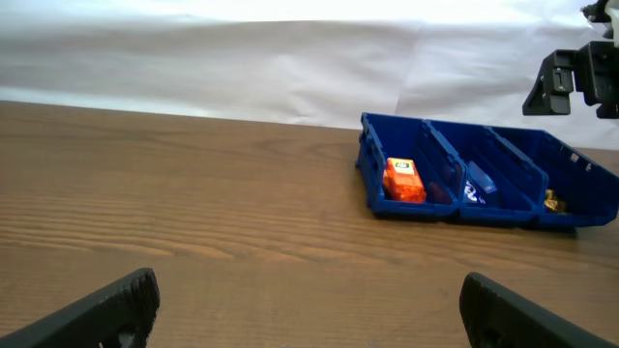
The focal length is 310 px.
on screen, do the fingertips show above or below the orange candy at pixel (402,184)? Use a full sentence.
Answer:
The fingertips appear below the orange candy at pixel (402,184) in the shot.
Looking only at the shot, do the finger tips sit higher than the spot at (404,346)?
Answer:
Yes.
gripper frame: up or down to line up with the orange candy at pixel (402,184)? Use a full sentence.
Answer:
In the gripper frame, pointing straight at the orange candy at pixel (402,184) requires the gripper to move down.
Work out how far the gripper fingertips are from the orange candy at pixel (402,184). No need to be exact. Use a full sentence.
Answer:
Measured from the fingertips, the orange candy at pixel (402,184) is 32cm away.
